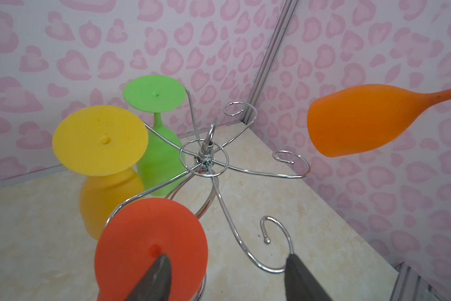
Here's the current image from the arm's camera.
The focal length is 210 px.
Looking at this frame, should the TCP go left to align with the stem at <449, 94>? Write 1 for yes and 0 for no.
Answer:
0
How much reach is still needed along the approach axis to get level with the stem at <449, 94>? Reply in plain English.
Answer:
Around 0.128 m to go.
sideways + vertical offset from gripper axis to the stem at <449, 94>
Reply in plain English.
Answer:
Move 0.207 m right and 0.040 m up.
